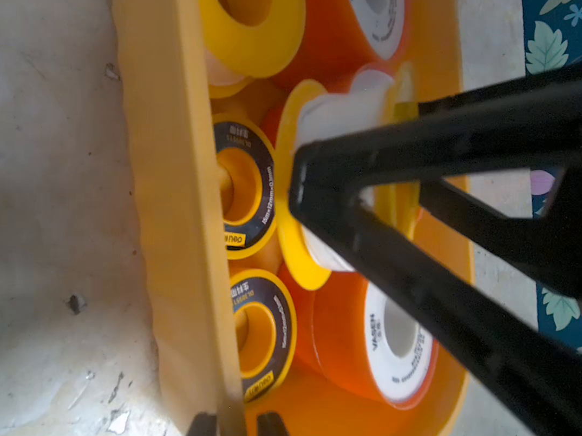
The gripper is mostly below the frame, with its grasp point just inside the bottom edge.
Query: The black-and-yellow spool located at column 242, row 143 within 3.5 centimeters of the fingers' ends? Reply YES or NO.
Result: NO
